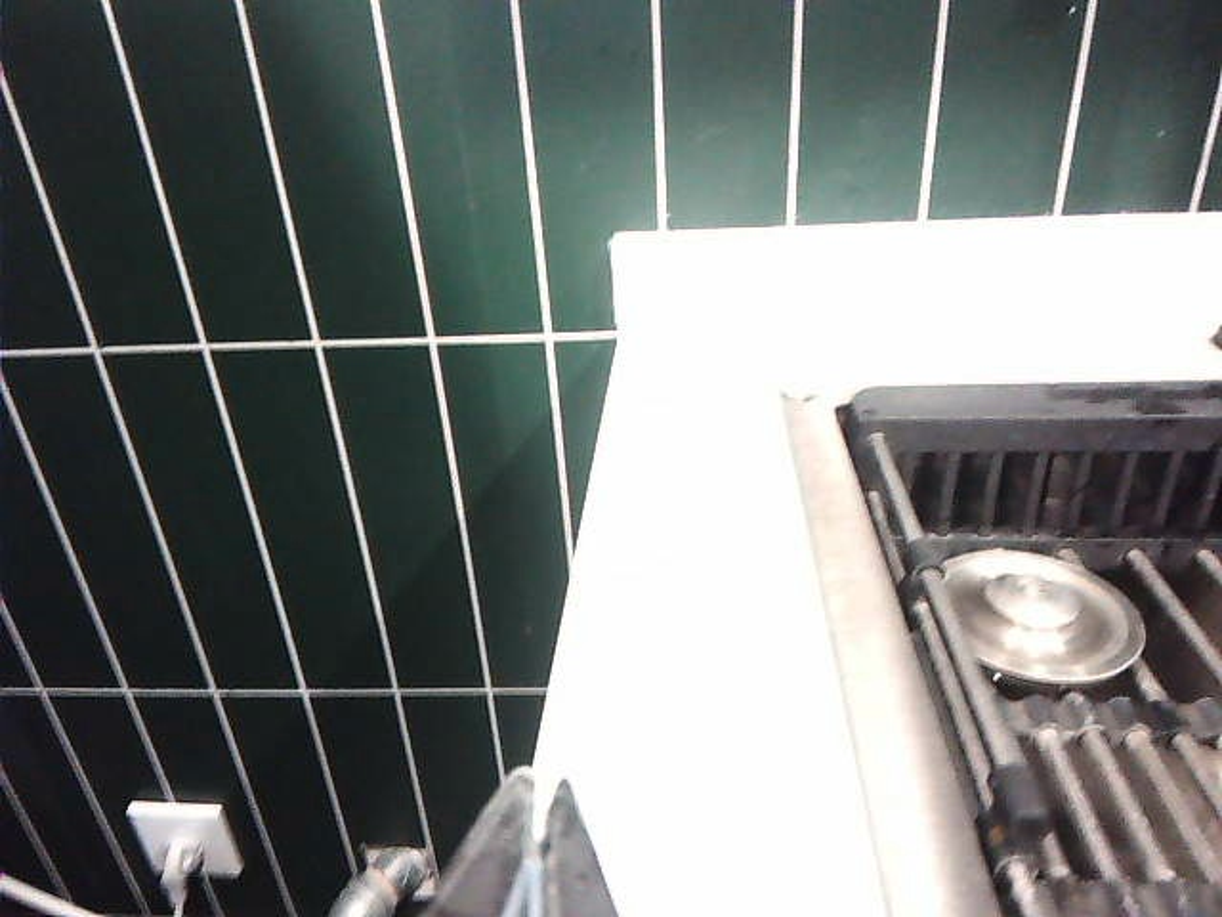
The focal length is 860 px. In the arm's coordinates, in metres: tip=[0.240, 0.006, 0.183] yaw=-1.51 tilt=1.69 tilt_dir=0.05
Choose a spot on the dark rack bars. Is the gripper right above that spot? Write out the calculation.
Dark rack bars: at (1070, 767)
Where the gripper would land: below the image
Error right in the image ≈ 0.156 m
Error up in the image ≈ 0.175 m
Image right, in the arm's axes = (cos(yaw), sin(yaw)) = (cos(-1.51), sin(-1.51)) = (0.061, -0.998)
Image up, in the arm's axes = (-sin(yaw), cos(yaw)) = (0.998, 0.061)
Move = error right × image right + error up × image up = 0.156 × (0.061, -0.998) + 0.175 × (0.998, 0.061) = (0.184, -0.145) m
Goal = tip + move = (0.240, 0.006) + (0.184, -0.145) = (0.424, -0.139) m
Length of the move = √(0.184² + (-0.145)²) = 0.234 m
Lined up (within 0.02 m)? 0.234 ≥ 0.02, so no
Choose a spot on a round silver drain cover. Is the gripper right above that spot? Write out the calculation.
Round silver drain cover: at (1041, 612)
Where the gripper would land: below the image
Error right in the image ≈ 0.170 m
Error up in the image ≈ 0.237 m
Image right, in the arm's axes = (cos(yaw), sin(yaw)) = (cos(-1.51), sin(-1.51)) = (0.061, -0.998)
Image up, in the arm's axes = (-sin(yaw), cos(yaw)) = (0.998, 0.061)
Move = error right × image right + error up × image up = 0.170 × (0.061, -0.998) + 0.237 × (0.998, 0.061) = (0.247, -0.155) m
Goal = tip + move = (0.240, 0.006) + (0.247, -0.155) = (0.487, -0.149) m
Length of the move = √(0.247² + (-0.155)²) = 0.292 m
Lined up (within 0.02 m)? 0.292 ≥ 0.02, so no
